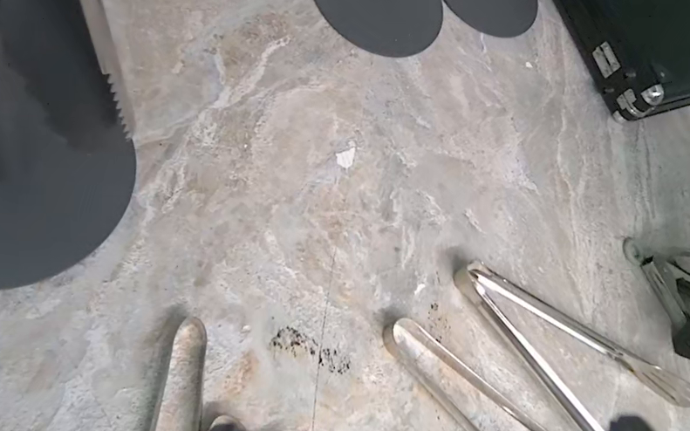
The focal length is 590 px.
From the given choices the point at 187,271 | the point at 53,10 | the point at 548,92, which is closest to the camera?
the point at 53,10

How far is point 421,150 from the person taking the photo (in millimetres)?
512

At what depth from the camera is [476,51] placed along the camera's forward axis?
57.5 cm

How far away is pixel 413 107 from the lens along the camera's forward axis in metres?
0.523

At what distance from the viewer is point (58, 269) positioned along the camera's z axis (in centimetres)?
39.4

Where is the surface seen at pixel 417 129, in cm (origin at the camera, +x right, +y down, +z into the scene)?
(6.6, -7.3, 51.7)

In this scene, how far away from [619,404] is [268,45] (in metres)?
0.406

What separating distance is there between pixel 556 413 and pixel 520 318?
0.231ft

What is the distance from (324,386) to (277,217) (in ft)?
0.373

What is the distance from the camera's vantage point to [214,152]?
451 millimetres

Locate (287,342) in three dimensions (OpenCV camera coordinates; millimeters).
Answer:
(-35, 76, 425)

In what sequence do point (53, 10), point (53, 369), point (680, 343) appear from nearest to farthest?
1. point (53, 10)
2. point (53, 369)
3. point (680, 343)

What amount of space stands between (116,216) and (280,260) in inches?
4.34

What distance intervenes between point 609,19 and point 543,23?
0.238 feet

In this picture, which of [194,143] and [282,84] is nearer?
[194,143]

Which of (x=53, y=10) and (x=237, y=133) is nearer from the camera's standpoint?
(x=53, y=10)

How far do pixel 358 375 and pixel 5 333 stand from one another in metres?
0.211

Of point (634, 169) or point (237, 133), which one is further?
point (634, 169)

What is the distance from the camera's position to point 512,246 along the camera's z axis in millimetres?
510

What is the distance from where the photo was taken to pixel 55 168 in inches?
16.18

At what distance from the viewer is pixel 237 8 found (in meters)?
0.497

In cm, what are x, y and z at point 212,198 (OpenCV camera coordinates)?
(-9.1, -1.5, 43.9)

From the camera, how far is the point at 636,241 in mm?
559
